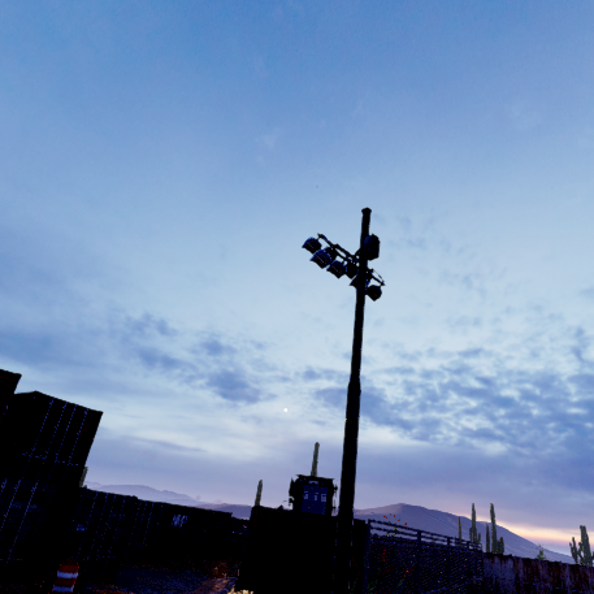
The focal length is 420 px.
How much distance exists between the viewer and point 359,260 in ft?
40.3

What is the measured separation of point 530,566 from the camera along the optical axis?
1983 cm

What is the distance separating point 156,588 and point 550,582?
1849 centimetres

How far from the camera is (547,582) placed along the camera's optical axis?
1922 cm

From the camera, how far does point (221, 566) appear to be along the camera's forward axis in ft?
62.4

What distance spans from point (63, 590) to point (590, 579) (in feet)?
73.2

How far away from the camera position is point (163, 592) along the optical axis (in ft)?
42.0

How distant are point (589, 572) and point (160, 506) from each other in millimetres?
20593

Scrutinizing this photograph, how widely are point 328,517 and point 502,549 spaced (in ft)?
136

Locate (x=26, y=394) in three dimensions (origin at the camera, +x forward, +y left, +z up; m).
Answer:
(13.42, 8.76, -3.21)

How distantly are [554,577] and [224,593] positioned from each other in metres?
16.5

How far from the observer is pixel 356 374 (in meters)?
10.5

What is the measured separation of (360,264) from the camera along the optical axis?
12.1 m

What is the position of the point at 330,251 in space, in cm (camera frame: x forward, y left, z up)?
(1273, -104, 133)

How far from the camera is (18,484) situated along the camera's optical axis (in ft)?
35.2

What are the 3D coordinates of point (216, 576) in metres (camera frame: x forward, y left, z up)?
(16.82, 3.39, -11.83)

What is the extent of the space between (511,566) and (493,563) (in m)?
0.85

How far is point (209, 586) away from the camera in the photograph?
14576 millimetres
